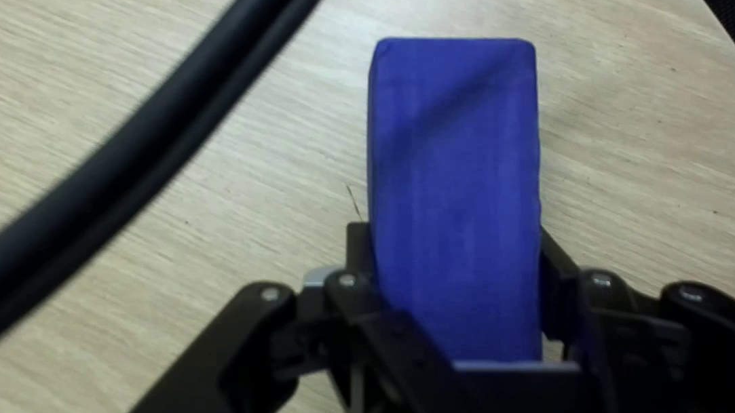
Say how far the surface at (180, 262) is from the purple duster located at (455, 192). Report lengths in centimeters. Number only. 14.2
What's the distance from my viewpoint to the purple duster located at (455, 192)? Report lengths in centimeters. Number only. 14.3
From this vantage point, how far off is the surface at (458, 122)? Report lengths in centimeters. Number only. 14.2
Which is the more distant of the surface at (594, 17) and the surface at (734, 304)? surface at (594, 17)
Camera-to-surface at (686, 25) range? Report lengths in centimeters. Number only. 21.3
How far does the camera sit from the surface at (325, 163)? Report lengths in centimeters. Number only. 22.2
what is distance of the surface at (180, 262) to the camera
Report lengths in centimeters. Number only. 22.7
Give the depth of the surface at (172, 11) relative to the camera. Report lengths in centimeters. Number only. 22.7
